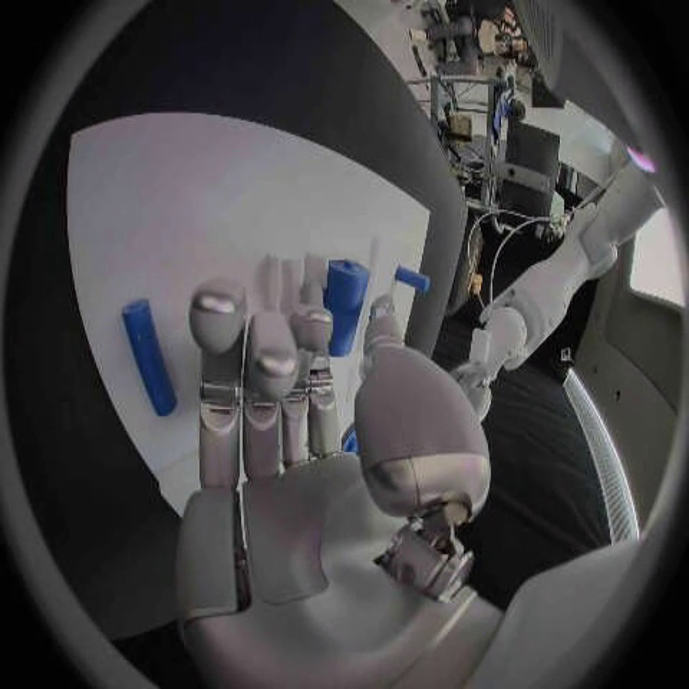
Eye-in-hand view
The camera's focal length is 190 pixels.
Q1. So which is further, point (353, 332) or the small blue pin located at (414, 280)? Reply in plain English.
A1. Farther: the small blue pin located at (414, 280)

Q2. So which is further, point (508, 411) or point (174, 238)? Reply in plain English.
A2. Farther: point (508, 411)

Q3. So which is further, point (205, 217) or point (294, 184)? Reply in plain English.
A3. Farther: point (294, 184)

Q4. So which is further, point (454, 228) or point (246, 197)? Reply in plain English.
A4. Farther: point (454, 228)

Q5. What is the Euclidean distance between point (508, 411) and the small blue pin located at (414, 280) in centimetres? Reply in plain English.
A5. ~168.2 centimetres

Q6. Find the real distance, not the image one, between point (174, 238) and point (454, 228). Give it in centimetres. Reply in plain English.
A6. ~57.7 centimetres

